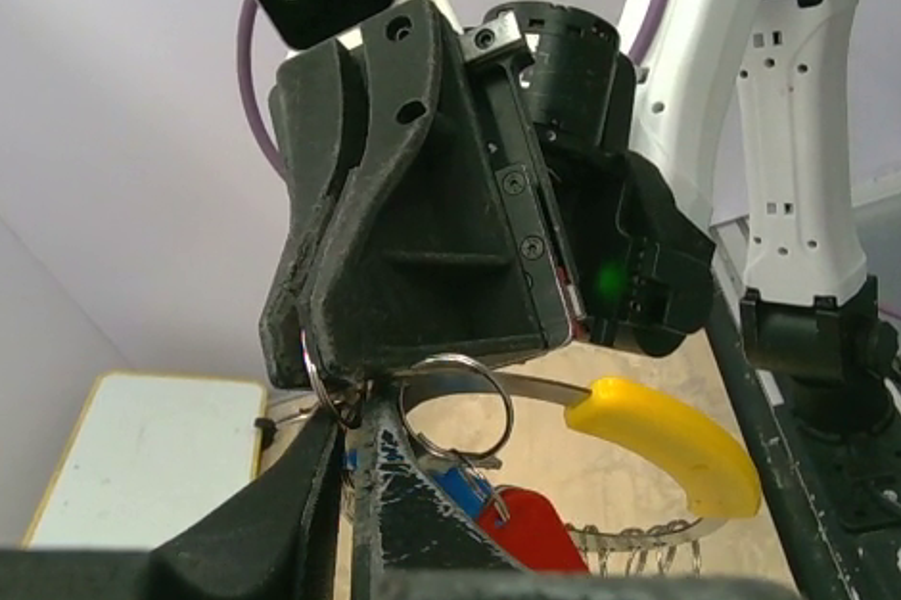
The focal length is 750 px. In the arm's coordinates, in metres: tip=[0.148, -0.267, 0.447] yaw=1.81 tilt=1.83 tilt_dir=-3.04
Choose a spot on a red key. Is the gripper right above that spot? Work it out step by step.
Red key: at (533, 535)
Spot straight below the gripper: (355, 419)
Error right in the image ≈ 0.018 m
Error up in the image ≈ 0.000 m
Image right, in the arm's axes = (cos(yaw), sin(yaw)) = (cos(1.81), sin(1.81)) = (-0.237, 0.972)
Image up, in the arm's axes = (-sin(yaw), cos(yaw)) = (-0.972, -0.237)
Move = error right × image right + error up × image up = 0.018 × (-0.237, 0.972) + 0.000 × (-0.972, -0.237) = (-0.004, 0.017) m
Goal = tip + move = (0.148, -0.267) + (-0.004, 0.017) = (0.144, -0.250) m
Distance to move = √((-0.004)² + 0.017²) = 0.017 m
Lined up (within 0.02 m)? 0.017 < 0.02, so yes
